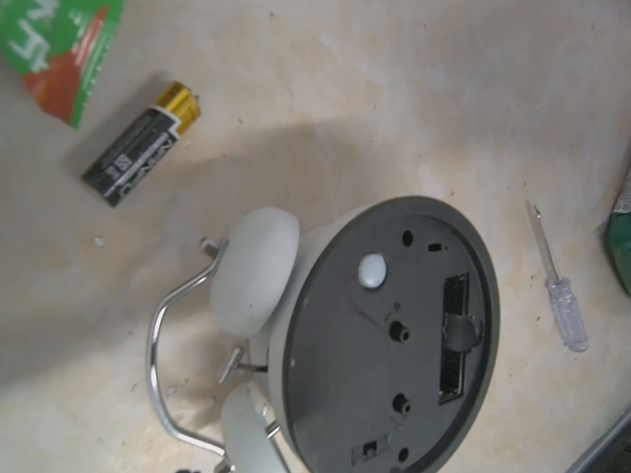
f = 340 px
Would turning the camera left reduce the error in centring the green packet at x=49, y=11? yes
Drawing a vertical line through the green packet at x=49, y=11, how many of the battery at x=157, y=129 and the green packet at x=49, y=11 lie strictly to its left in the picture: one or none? none
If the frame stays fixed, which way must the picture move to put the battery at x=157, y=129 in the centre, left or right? right
